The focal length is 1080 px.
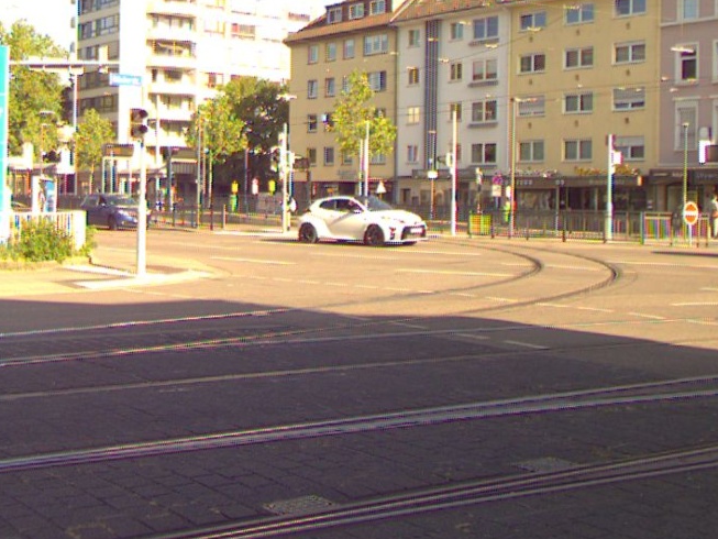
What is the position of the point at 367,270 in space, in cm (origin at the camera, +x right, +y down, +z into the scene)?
(8, 0, 1956)

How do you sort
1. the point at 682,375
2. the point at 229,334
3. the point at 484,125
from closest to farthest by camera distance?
1. the point at 682,375
2. the point at 229,334
3. the point at 484,125

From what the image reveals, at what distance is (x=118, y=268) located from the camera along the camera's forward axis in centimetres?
1822

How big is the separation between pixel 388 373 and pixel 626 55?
64.5 metres

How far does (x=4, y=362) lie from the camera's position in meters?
7.80

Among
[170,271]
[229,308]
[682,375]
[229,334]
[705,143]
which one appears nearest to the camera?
[682,375]

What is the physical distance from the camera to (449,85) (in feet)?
261

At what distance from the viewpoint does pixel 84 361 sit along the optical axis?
8.13 meters

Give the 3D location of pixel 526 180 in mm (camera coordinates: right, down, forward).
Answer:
(10966, -5922, 78239)

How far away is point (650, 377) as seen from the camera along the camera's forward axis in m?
8.73

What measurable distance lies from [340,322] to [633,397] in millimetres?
3997

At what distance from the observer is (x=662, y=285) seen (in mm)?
17269

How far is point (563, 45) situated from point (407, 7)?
13436 mm

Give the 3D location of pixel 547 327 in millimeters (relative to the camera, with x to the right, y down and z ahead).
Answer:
(1814, 540, 11747)

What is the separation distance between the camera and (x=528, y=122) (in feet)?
245

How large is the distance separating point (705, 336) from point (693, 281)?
7.09 metres

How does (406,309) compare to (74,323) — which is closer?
(74,323)

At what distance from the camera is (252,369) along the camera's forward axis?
8094mm

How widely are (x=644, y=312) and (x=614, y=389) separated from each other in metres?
5.38

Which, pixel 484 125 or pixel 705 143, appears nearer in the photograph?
pixel 705 143

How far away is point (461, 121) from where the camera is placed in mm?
78646

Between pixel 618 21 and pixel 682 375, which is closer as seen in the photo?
pixel 682 375

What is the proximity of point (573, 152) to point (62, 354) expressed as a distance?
6618 centimetres
